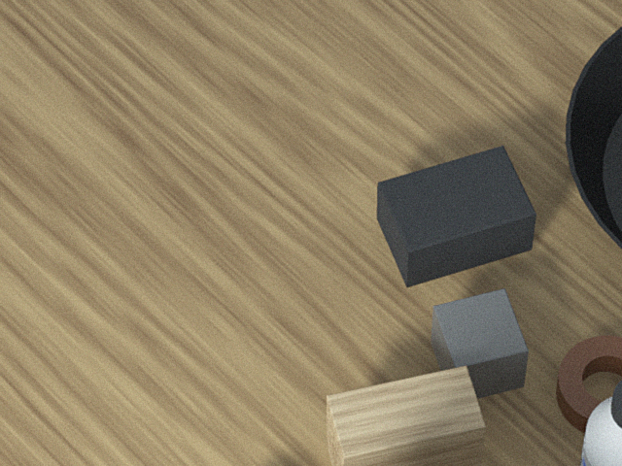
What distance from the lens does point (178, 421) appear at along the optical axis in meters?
1.466

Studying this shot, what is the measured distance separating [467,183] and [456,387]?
15.7cm

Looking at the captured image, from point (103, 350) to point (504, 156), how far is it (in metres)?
0.274

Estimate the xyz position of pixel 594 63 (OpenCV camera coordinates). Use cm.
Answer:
(17.9, -10.7, 155.3)

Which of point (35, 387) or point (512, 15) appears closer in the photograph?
point (35, 387)

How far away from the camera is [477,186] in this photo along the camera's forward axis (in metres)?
1.503

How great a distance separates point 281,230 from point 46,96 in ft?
0.611

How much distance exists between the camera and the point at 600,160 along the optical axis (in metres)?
1.556

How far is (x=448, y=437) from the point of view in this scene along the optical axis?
139.1cm

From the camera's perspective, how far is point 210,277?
1521 millimetres

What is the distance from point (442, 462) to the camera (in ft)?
4.645

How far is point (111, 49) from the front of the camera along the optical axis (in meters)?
1.618

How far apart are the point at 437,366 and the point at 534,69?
9.20 inches

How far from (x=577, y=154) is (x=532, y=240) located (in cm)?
6.1

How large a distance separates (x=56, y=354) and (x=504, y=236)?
28.3 centimetres

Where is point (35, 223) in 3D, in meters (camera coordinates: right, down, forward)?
(-0.173, -0.006, 1.544)

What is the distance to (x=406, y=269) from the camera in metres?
1.498

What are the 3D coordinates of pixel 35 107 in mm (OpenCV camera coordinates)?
(-179, -82, 1593)

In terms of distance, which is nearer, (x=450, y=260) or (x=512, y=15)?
(x=450, y=260)

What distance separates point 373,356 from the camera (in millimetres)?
1489
